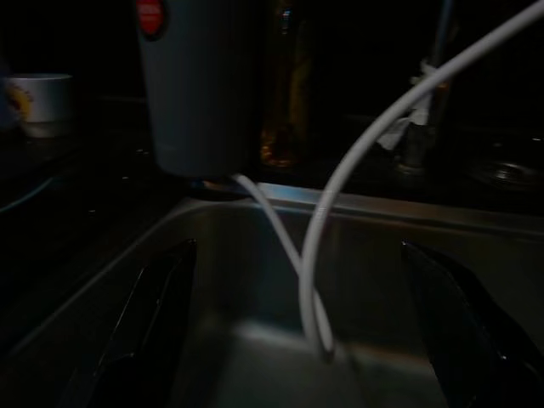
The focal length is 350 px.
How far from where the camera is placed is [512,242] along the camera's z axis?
340 mm

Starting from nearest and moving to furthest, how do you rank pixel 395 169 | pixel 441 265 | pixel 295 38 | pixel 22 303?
pixel 441 265
pixel 22 303
pixel 295 38
pixel 395 169

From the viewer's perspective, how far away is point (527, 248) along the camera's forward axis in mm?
338

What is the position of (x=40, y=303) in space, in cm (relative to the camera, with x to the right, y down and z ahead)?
(-15.4, 7.0, 22.9)

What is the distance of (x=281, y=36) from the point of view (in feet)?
1.178

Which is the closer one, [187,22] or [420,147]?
[187,22]

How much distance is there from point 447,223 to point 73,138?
496 mm

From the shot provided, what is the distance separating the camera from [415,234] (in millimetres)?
363

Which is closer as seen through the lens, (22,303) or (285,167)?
(22,303)

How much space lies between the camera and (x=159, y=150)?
0.388 metres

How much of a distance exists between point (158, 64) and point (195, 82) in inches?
1.57

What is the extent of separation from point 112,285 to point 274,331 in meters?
0.228

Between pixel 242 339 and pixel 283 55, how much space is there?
0.346 metres

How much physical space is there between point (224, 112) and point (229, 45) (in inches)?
2.55

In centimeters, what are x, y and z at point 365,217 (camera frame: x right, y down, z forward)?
(10.5, 2.0, 37.3)

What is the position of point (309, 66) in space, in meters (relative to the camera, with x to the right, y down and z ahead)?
(0.045, -0.149, 0.384)

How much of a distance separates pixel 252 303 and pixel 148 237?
168 mm

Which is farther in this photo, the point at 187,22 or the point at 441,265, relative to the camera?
the point at 187,22

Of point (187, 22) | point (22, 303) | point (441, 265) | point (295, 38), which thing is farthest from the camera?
point (295, 38)

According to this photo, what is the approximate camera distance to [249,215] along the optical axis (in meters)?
0.396

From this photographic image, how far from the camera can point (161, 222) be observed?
36.0 centimetres

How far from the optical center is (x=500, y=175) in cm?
38.0

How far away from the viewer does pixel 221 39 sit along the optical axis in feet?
1.056
